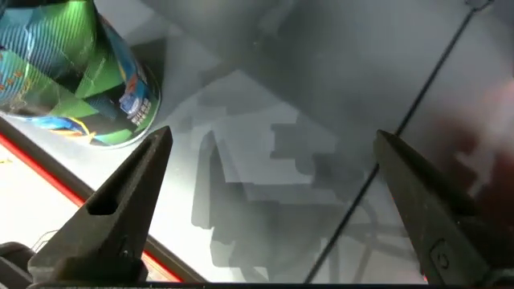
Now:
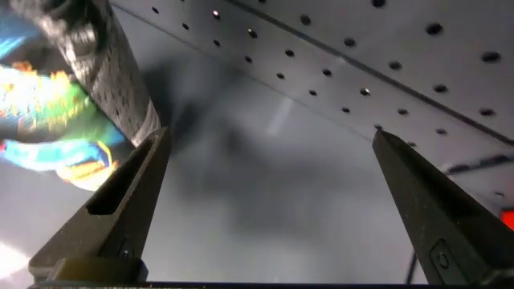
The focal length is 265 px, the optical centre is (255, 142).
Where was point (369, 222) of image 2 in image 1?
[415, 42]
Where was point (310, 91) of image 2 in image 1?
out of view
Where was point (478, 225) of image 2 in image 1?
on the gripper
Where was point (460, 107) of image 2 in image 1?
out of view
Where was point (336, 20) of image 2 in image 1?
out of view
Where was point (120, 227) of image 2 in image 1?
on the gripper
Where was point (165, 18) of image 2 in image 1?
out of view
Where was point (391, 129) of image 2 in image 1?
out of view
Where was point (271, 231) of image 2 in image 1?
[330, 32]
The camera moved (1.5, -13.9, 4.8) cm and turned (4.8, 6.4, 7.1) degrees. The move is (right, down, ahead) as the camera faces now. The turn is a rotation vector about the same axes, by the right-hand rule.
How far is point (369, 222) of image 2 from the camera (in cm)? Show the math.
In image 1: (415, 42)
Lens distortion: small
Without the rotation = (415, 42) rotated by (-4.8, -6.4, -7.1) degrees = (362, 56)
Parallax in y = 56 - 222 = -166 px
Pixels from centre = 56 - 142 = -86 px
Depth = (focal length * move down - pixels from centre * move ahead) / parallax = (265 * (-13.9) - (-86) * 4.8) / (-166) = (-3683.5 - (-412.8)) / (-166) = -3270.7 / (-166) = 19.7 cm
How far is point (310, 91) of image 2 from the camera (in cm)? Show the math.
In image 1: out of view, so can't triangulate
Depth ≈ 19.2 cm
